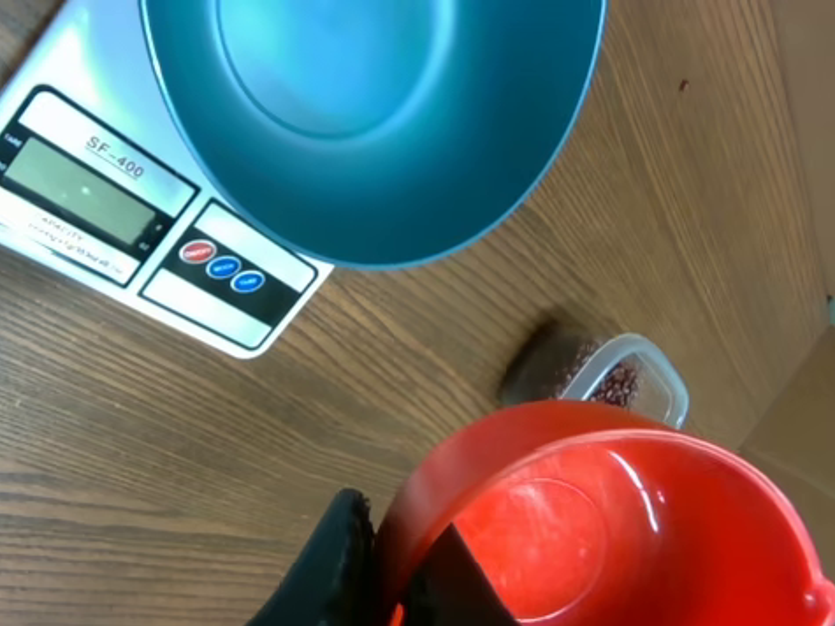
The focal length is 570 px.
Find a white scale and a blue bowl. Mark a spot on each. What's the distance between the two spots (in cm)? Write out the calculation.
White scale: at (74, 181), depth ≈ 21.8 cm
Blue bowl: at (377, 113), depth ≈ 25.2 cm
Gap across the image ≈ 12.1 cm
Depth gap = 25.2 - 21.8 = 3.4 cm
Total distance = sqrt(gap across the image^2 + depth gap^2) = sqrt(12.1^2 + 3.4^2) = 12.6 cm
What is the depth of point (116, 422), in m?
0.29
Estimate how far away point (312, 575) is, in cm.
6.5
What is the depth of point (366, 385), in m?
0.37
